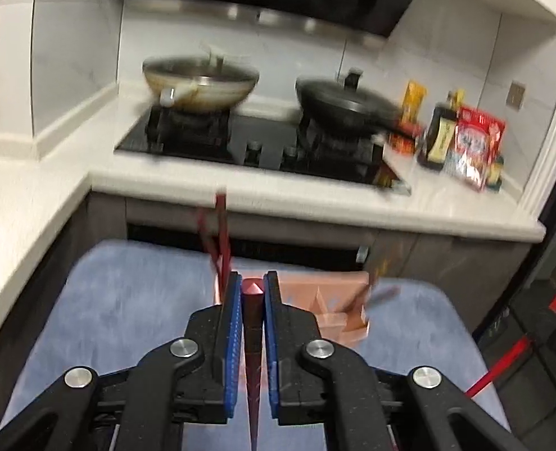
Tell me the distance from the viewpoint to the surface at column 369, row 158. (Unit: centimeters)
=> 97.8 centimeters
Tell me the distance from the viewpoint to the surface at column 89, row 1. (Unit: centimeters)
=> 66.1 centimeters
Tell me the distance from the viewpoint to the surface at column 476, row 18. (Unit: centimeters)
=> 103.2 centimeters
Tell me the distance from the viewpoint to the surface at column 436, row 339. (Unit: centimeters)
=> 54.0 centimeters
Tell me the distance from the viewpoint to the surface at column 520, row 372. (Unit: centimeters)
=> 130.4 centimeters
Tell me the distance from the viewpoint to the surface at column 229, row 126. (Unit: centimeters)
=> 100.1 centimeters
